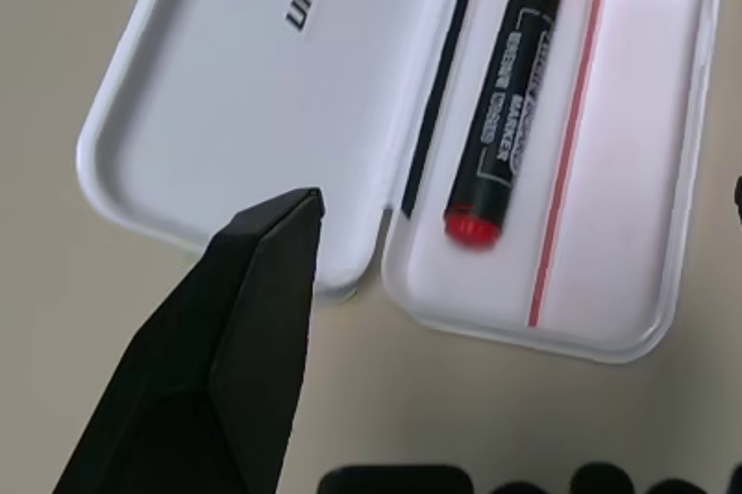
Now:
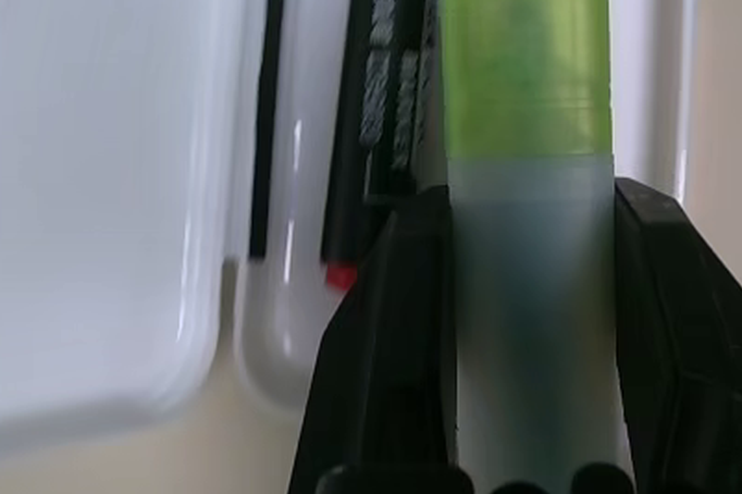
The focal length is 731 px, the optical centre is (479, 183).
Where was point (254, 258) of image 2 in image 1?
[404, 211]
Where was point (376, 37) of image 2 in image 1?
[499, 84]
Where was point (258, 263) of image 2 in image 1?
[406, 217]
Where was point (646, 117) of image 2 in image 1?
[667, 148]
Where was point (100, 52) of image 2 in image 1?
[344, 72]
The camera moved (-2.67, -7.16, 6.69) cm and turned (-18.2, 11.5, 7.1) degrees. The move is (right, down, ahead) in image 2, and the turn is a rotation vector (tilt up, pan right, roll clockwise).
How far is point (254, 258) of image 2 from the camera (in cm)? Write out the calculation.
Match in image 1: (404, 211)
Lens distortion: small
Corrected for the turn = (404, 211) rotated by (18.2, -11.5, -7.1) degrees = (233, -11)
Disparity in y = -11 - 258 = -269 px
Pixels from centre = -11 - 183 = -194 px
Depth = (focal length · move down - pixels from centre · move ahead) / disparity = (731 · (-7.16) - (-194) · 6.69) / (-269) = (-5233.96 - (-1297.86)) / (-269) = -3936.1 / (-269) = 14.6 cm
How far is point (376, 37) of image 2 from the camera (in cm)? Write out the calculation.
Match in image 1: (499, 84)
Lens distortion: small
Corrected for the turn = (499, 84) rotated by (18.2, -11.5, -7.1) degrees = (315, -169)
Disparity in y = -169 - 37 = -206 px
Pixels from centre = -169 - 183 = -352 px
Depth = (focal length · move down - pixels from centre · move ahead) / disparity = (731 · (-7.16) - (-352) · 6.69) / (-206) = (-5233.96 - (-2354.88)) / (-206) = -2879.08 / (-206) = 14.0 cm
